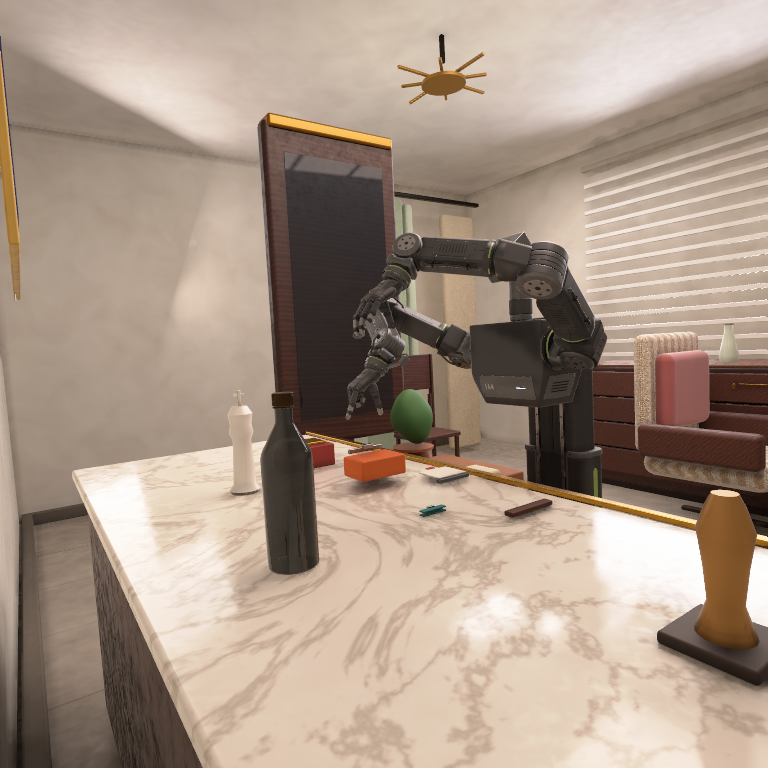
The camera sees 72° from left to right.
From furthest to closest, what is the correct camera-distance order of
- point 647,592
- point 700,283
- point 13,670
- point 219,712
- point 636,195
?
point 636,195 > point 700,283 > point 13,670 > point 647,592 > point 219,712

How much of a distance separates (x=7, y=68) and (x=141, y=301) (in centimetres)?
177.5

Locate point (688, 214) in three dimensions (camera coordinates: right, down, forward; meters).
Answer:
(2.536, -1.411, 4.417)

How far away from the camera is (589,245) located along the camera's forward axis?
5.194 m

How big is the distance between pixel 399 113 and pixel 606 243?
2.331 metres

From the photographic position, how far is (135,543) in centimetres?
99.5

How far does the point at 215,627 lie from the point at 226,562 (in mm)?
213

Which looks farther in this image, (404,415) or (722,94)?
(722,94)

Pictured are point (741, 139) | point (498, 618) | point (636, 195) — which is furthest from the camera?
point (636, 195)

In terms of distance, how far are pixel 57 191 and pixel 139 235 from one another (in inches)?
25.12

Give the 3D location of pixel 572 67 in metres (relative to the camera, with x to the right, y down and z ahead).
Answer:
(1.260, -2.116, 3.545)

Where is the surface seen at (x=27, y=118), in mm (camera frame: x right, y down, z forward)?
(-2597, -1934, 3863)

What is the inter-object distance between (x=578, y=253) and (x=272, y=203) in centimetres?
383.1

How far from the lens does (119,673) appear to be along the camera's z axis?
1.299 metres

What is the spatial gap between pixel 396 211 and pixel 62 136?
2838mm

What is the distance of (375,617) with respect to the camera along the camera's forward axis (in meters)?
0.677

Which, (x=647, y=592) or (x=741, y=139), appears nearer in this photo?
(x=647, y=592)

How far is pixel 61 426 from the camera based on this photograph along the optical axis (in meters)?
4.184

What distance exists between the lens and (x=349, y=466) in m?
1.295

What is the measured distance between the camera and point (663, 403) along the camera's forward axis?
3.142 metres

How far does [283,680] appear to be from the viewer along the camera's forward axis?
0.558m

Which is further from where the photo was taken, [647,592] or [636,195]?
[636,195]

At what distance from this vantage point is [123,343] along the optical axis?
4415 millimetres
